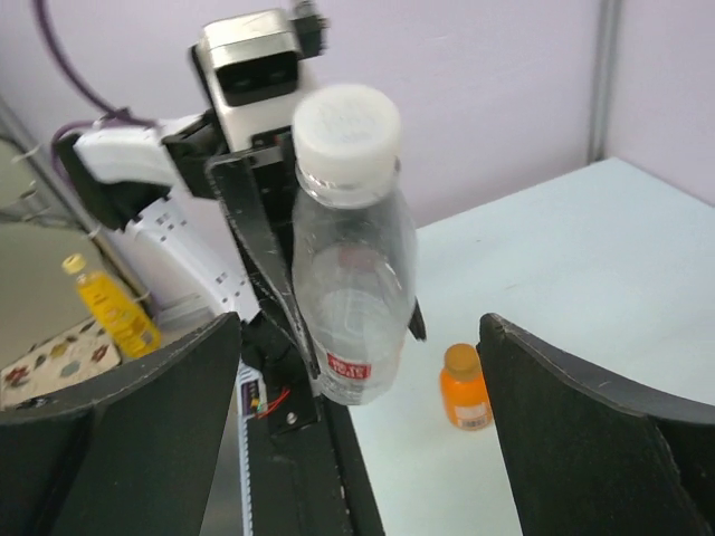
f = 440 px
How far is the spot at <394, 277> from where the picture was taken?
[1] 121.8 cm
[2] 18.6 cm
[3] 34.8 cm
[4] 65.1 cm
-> [2] 18.6 cm
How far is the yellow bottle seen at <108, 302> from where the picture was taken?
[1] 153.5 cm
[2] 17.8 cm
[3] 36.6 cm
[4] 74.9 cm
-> [4] 74.9 cm
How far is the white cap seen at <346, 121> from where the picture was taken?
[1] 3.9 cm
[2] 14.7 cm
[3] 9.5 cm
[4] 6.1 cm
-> [2] 14.7 cm
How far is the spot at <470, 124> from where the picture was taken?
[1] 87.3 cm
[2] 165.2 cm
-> [1] 87.3 cm
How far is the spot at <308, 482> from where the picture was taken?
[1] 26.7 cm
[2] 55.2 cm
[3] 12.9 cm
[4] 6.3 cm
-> [2] 55.2 cm
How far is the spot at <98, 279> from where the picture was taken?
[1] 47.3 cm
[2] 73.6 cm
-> [2] 73.6 cm
